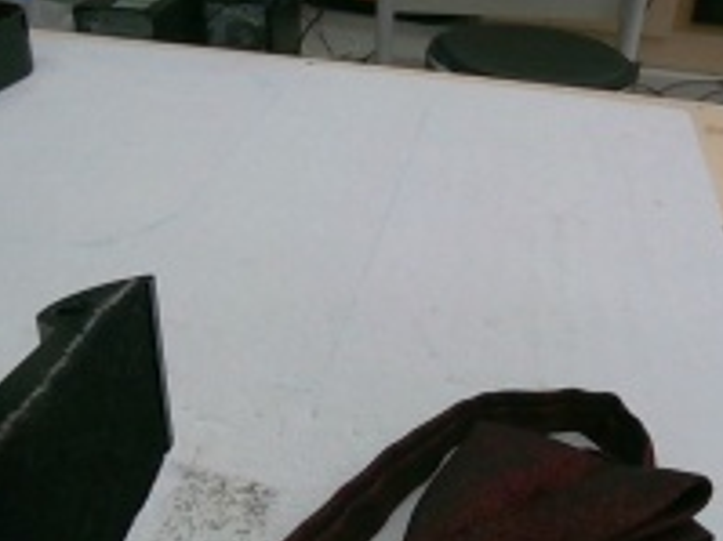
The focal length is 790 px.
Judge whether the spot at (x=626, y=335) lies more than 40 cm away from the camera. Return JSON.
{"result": false}
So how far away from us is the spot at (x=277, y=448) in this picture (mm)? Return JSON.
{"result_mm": 193}
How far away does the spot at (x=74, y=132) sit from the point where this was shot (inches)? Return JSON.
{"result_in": 13.7}
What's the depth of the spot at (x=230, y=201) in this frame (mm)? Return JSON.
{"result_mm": 298}
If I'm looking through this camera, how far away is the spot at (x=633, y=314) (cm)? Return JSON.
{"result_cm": 24.2}
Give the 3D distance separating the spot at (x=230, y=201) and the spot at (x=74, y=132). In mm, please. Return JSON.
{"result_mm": 96}
